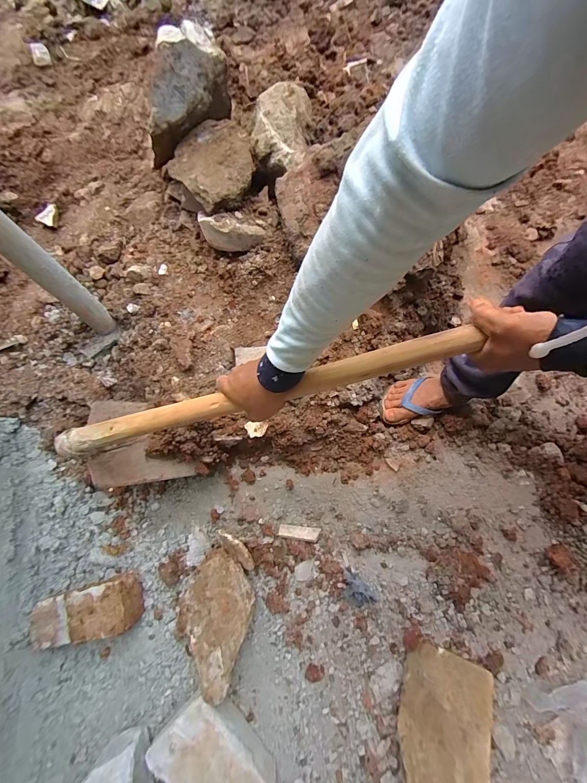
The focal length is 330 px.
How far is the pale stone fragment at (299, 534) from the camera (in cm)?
73.9
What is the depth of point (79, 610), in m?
0.65
